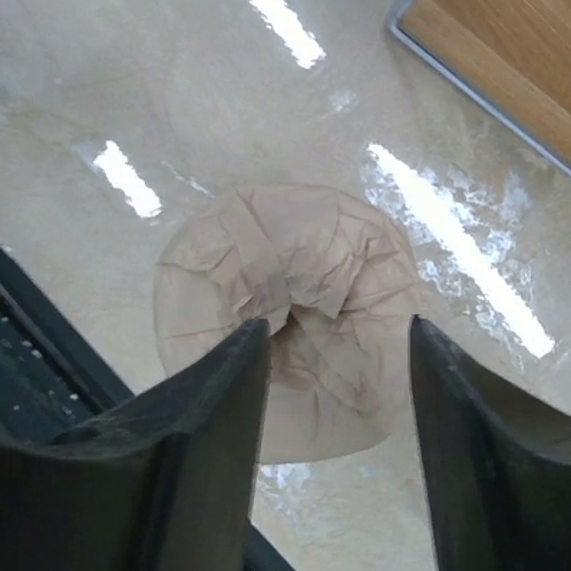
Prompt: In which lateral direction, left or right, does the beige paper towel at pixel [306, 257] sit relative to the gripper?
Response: Left, as far as I can tell.

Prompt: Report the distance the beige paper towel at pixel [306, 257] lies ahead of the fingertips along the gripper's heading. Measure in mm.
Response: Looks like 37 mm.

